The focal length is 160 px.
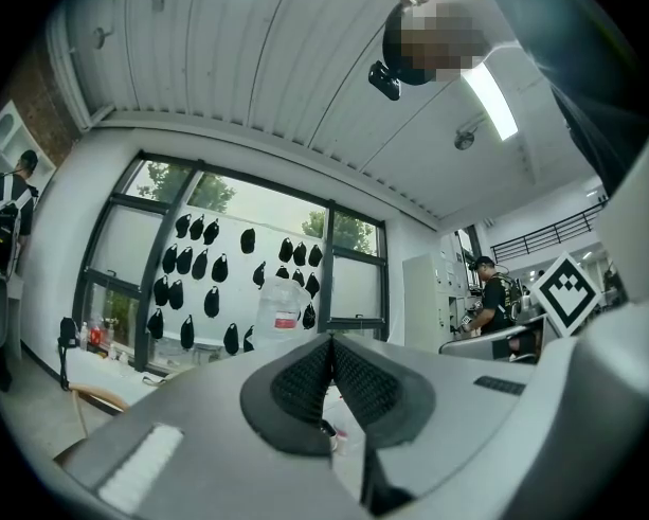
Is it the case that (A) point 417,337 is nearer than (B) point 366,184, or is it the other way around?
(A) point 417,337

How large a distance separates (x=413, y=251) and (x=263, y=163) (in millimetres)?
2235

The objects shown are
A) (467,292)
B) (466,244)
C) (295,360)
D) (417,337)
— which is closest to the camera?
(295,360)

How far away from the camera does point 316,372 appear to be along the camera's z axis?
87 millimetres

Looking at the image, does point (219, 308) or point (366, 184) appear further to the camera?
point (366, 184)

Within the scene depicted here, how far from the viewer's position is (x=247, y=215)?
1.579 meters

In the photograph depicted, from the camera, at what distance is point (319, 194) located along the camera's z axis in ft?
6.373

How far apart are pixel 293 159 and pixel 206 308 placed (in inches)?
67.86

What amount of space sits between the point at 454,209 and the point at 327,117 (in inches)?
99.71

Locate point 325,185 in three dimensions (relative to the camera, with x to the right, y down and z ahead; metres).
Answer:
(0.010, -0.891, 1.800)

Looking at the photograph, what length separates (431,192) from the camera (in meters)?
2.000

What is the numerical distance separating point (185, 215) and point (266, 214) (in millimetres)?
842

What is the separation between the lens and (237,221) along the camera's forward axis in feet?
4.939

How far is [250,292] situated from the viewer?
1407 mm

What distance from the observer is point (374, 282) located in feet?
6.630

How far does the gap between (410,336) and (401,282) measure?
65.4cm

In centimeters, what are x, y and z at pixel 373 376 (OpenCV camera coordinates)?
(2.4, 5.9, 6.8)

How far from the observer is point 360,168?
181.1 centimetres

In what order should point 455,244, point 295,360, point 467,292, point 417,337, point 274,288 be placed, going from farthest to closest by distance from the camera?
point 455,244
point 467,292
point 417,337
point 274,288
point 295,360

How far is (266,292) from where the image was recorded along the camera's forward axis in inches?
37.10

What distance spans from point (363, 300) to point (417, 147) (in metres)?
1.899

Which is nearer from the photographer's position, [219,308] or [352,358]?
[352,358]

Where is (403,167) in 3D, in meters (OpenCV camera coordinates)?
(0.990, -1.156, 1.695)
